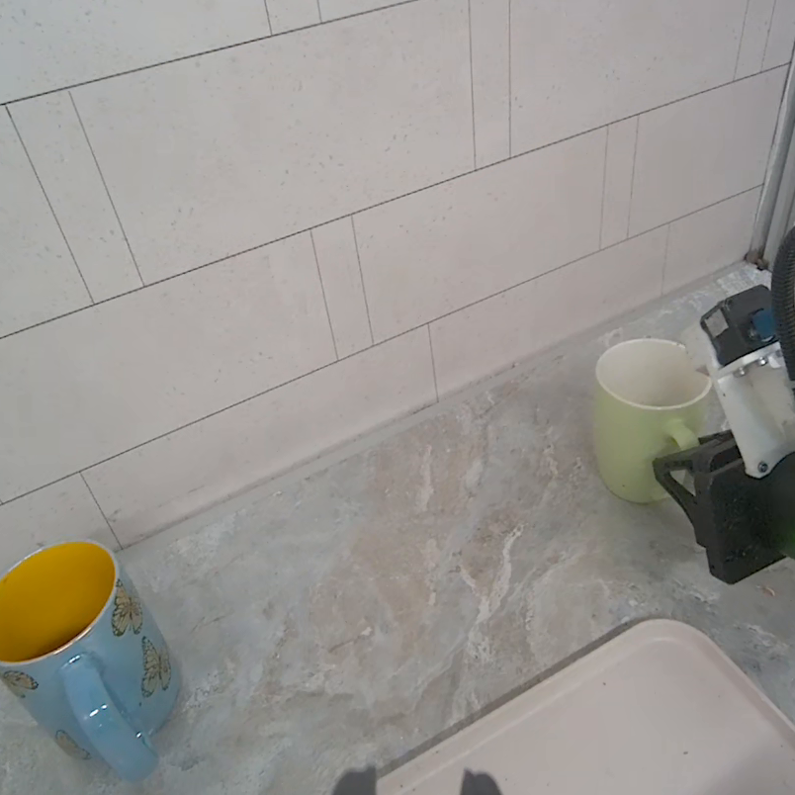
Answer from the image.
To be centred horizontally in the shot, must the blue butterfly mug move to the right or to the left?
right
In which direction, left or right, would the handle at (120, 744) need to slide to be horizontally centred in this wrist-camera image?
right
